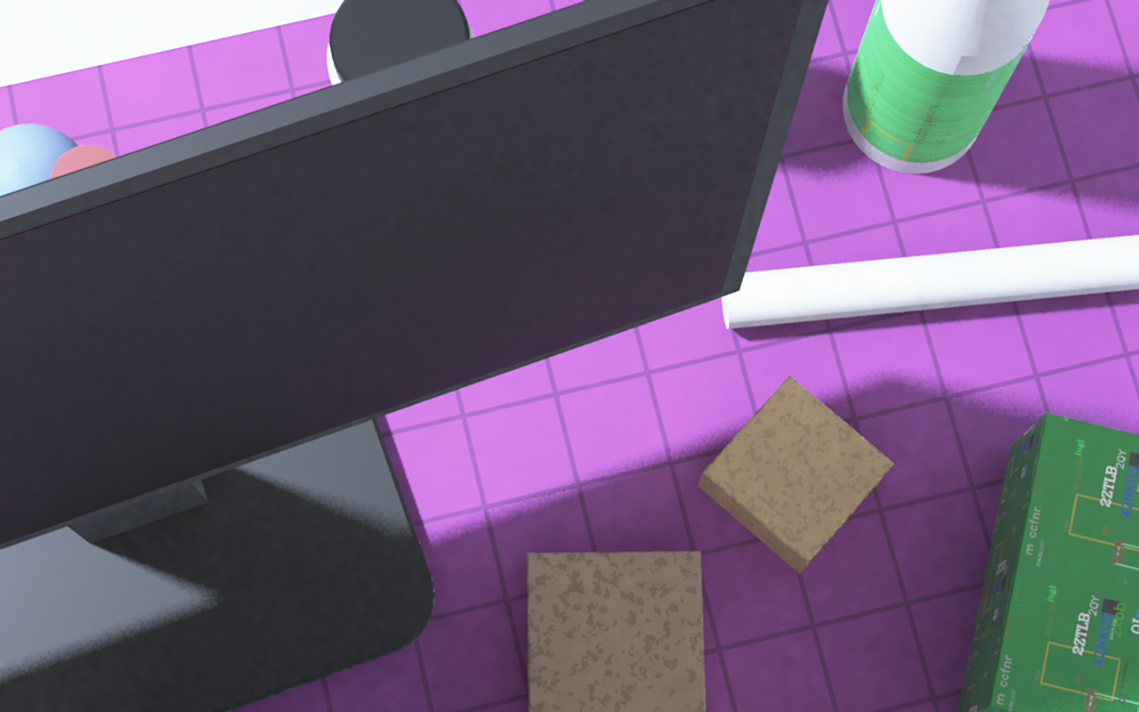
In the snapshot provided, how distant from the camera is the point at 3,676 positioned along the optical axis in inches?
36.54

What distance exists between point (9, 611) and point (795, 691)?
0.348 metres

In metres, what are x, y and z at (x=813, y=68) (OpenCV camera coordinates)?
(0.116, -0.137, 1.012)

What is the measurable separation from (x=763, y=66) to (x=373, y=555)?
0.385 metres

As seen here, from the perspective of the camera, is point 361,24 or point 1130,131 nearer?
point 361,24

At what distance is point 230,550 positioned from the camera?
0.943m

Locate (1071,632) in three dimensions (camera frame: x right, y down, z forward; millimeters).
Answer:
(206, 113, 874)

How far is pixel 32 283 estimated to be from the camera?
1.925ft

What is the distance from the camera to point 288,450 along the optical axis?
0.954 meters

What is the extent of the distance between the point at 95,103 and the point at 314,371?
0.971 feet

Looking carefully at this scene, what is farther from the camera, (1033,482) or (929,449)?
(929,449)

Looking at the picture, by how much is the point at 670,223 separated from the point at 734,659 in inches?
10.41

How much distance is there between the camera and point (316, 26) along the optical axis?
101.5 cm

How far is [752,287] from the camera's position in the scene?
3.144ft

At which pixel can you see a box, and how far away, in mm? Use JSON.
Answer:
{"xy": [795, 473], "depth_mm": 930}

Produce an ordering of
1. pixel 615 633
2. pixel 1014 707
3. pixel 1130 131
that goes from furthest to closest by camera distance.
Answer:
pixel 1130 131 > pixel 615 633 > pixel 1014 707

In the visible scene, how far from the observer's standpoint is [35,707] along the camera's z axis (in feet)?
3.035

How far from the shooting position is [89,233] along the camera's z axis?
1.859 ft
